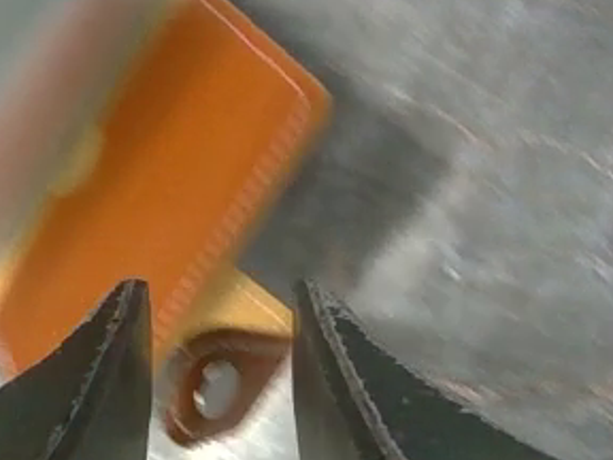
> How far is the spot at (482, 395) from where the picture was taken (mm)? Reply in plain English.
204 millimetres, roughly.
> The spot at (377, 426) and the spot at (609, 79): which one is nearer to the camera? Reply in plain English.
It's the spot at (377, 426).
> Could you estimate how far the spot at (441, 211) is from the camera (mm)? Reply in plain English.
I'd estimate 210 millimetres.
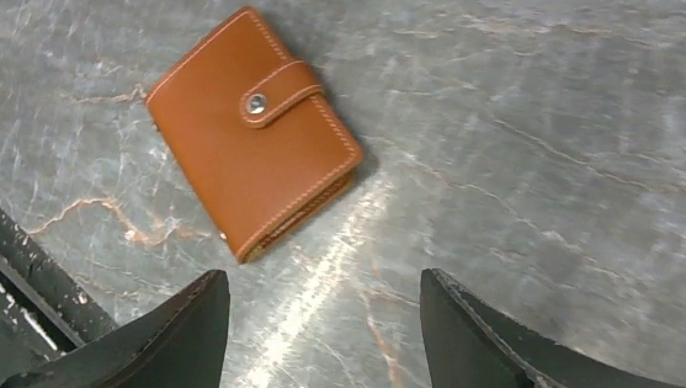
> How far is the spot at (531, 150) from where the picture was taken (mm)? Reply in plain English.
227 millimetres, roughly.
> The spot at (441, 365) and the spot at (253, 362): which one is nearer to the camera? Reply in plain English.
It's the spot at (441, 365).
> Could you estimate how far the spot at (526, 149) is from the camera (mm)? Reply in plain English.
I'd estimate 227 millimetres.
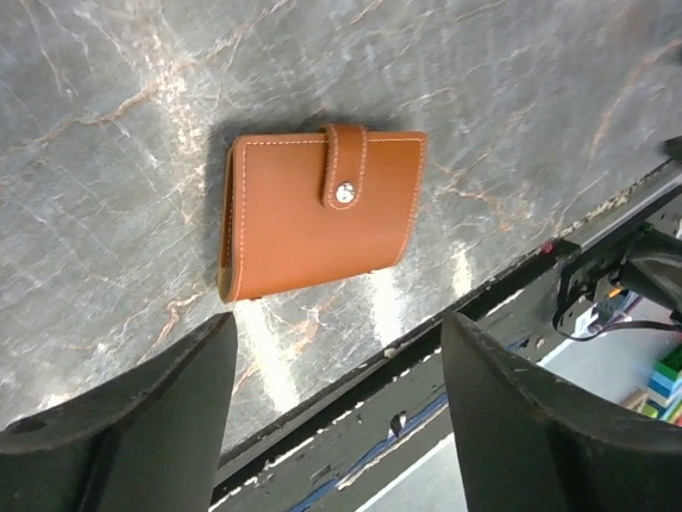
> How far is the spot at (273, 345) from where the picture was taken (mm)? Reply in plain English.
282 millimetres, roughly.
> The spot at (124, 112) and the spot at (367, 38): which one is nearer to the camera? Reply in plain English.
It's the spot at (124, 112).
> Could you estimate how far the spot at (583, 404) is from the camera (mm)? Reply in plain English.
I'd estimate 80 millimetres.
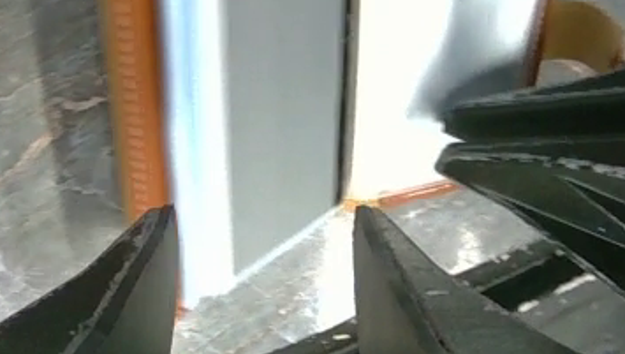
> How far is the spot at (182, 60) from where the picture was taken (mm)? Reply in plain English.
176 millimetres, roughly.
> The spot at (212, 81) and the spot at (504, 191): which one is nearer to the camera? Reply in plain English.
It's the spot at (212, 81).
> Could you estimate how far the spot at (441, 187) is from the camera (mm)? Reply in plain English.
I'd estimate 269 millimetres.
